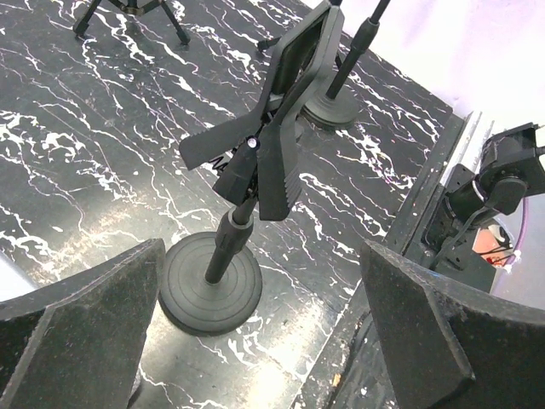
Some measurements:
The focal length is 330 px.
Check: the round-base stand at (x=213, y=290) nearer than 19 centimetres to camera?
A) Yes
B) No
B
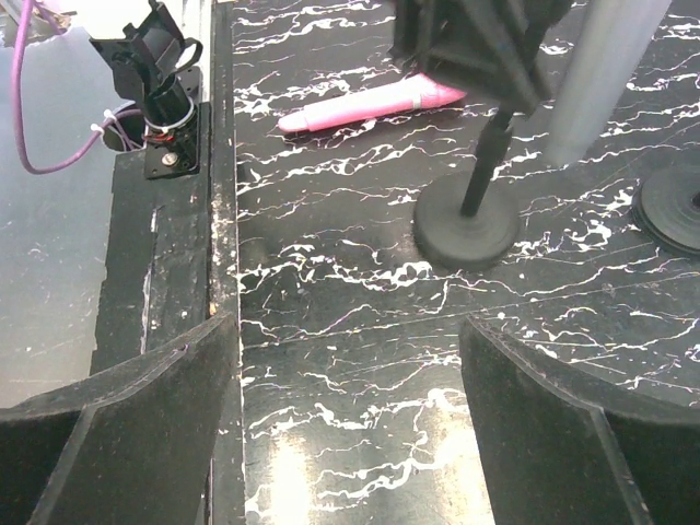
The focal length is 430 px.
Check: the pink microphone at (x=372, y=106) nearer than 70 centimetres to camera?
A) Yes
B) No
A
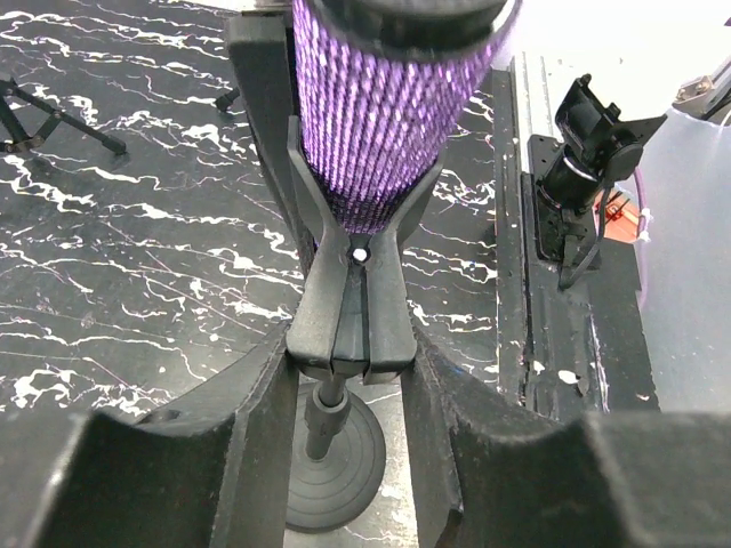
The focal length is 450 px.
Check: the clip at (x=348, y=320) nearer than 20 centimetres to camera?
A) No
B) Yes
B
